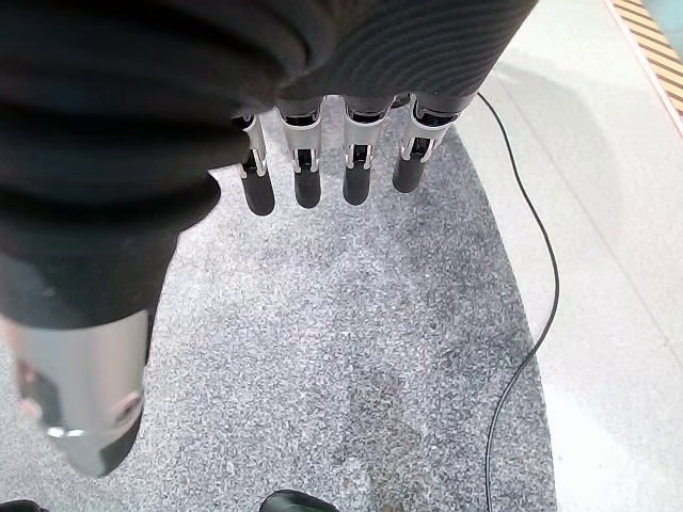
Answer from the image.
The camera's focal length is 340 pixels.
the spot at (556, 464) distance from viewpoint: 458 millimeters
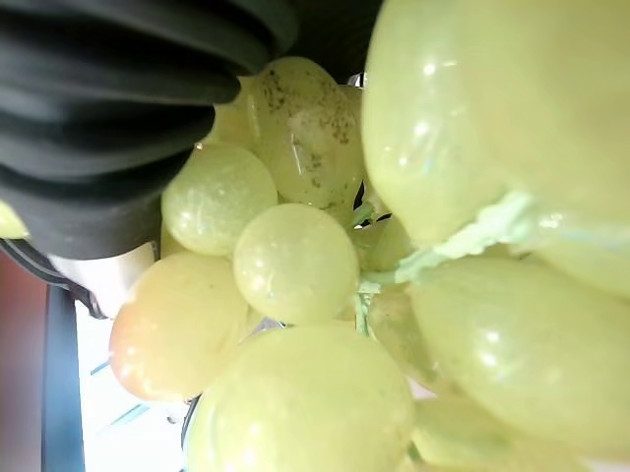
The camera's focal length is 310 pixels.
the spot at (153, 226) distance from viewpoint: 73 millimeters
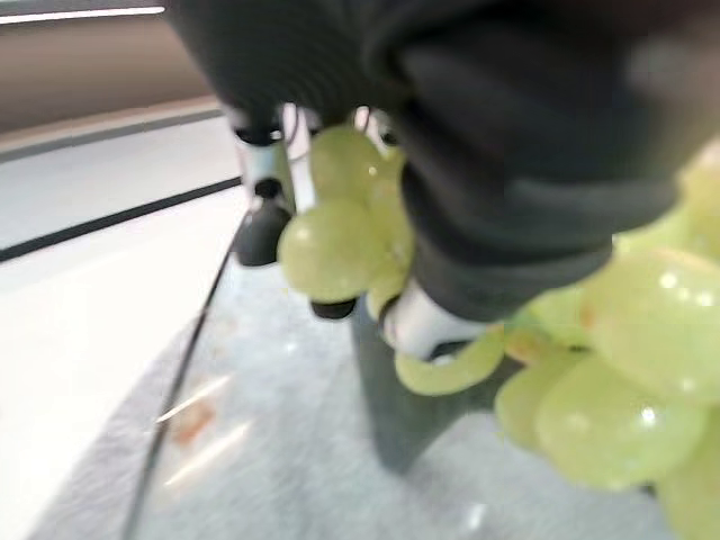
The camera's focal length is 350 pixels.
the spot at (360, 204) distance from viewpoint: 93 millimeters
